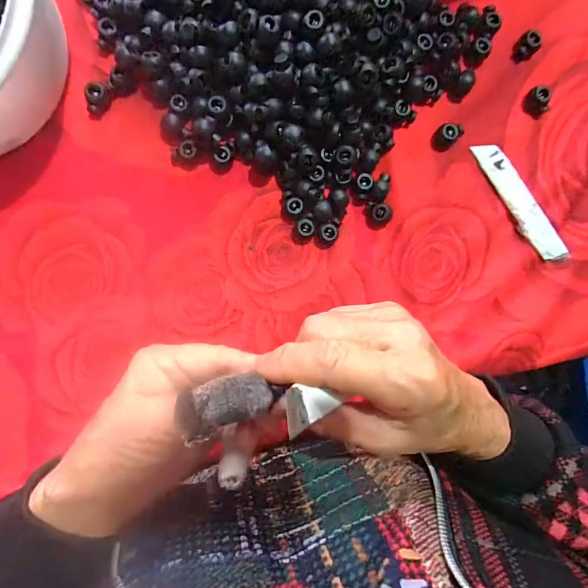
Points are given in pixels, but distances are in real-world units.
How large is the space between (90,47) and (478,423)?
0.34 metres

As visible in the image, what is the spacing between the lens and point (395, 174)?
27.9cm

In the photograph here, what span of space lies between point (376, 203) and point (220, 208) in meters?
0.11

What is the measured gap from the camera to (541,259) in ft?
0.93

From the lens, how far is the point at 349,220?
28.4cm

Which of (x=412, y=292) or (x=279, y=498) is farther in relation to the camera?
(x=412, y=292)

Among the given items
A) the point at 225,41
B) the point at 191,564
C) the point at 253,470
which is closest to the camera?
the point at 191,564

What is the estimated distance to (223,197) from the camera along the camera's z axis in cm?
27.5

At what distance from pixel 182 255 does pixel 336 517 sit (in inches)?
7.62

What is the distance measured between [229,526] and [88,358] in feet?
0.48

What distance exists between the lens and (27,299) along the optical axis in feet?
0.86

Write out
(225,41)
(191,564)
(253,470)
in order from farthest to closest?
(253,470), (225,41), (191,564)

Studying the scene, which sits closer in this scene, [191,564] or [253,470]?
[191,564]

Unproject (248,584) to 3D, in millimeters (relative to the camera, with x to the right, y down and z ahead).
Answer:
(-21, 138, 181)

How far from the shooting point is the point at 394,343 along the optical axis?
17.4 centimetres

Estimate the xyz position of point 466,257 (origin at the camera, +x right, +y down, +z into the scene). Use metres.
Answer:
(0.127, -0.027, 0.281)

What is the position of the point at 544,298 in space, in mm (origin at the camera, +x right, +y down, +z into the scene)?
(187, 3, 284)

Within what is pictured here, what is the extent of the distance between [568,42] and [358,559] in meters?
0.38

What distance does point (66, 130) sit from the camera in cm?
26.1

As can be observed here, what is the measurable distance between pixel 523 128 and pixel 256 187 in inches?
8.07

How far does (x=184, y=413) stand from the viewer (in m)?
0.18

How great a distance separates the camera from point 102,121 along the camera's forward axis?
0.857 feet

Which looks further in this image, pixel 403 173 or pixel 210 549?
pixel 403 173
